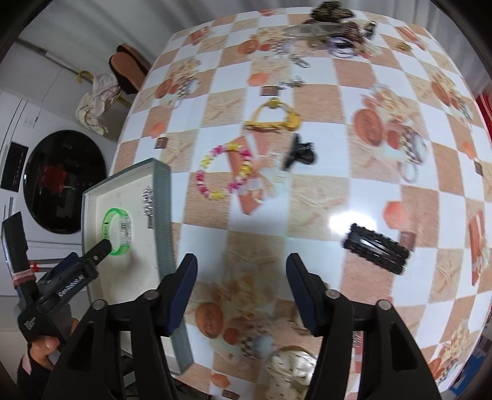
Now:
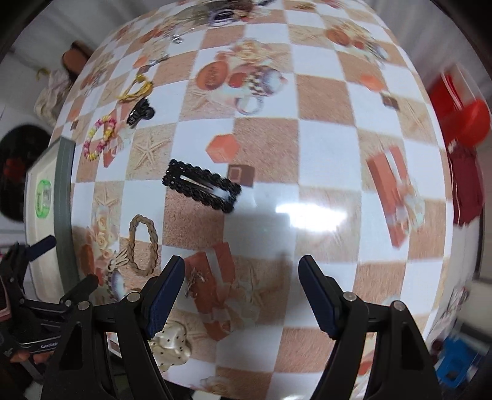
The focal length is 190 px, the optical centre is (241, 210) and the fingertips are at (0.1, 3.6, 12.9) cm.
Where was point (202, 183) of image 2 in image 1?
[383, 250]
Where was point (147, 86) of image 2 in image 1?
[294, 117]
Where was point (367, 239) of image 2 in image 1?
[461, 282]
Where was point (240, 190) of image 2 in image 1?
[409, 255]
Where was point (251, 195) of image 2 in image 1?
[413, 257]
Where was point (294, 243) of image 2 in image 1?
[430, 292]
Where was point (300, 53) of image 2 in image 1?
[427, 114]
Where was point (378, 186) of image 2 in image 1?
[471, 243]
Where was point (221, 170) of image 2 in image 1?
[394, 236]
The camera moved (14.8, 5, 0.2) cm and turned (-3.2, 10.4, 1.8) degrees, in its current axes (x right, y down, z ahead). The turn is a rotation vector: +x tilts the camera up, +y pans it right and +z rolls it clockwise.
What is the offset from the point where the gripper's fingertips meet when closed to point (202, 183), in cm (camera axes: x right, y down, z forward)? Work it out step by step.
Same point in image 1: (383, 250)
Lens distortion: too large to triangulate
Estimated depth ~ 17.1 cm
Right of the camera = (x - centre x) * depth / focal length = (202 - 241) * 17.1 / 190 = -3.5 cm
Down from the camera = (y - centre y) * depth / focal length = (183 - 210) * 17.1 / 190 = -2.4 cm
Offset = (right, down, depth) - fingertips = (-3.5, -2.4, 17.1) - (0.1, 3.6, 12.9) = (-3.6, -6.0, 4.2) cm
Would the fingertips close on that exact spot? no
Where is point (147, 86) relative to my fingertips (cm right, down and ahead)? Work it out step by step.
Same point in image 1: (294, 117)
Lens distortion: too large to triangulate
Estimated depth ~ 19.0 cm
Right of the camera ~ -12.5 cm
Down from the camera ~ -16.5 cm
Offset = (right, down, depth) - fingertips = (-12.5, -16.5, 19.0) - (0.1, 3.6, 12.9) = (-12.6, -20.1, 6.1) cm
Would the fingertips close on that exact spot? no
